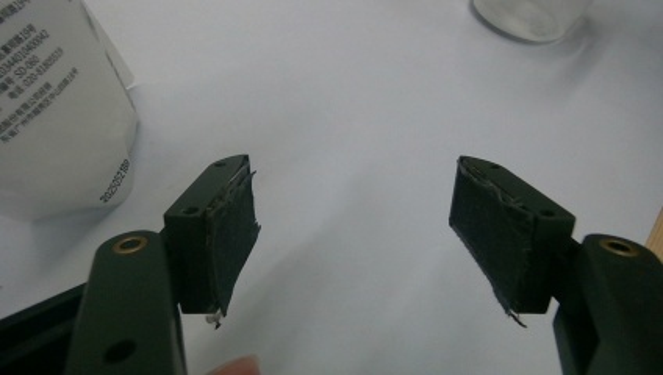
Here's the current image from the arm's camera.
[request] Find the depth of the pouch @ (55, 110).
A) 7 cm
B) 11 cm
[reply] B)
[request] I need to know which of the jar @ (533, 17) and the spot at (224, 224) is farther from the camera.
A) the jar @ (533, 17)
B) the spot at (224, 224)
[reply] A)
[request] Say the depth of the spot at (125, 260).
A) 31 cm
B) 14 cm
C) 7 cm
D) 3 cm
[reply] C)
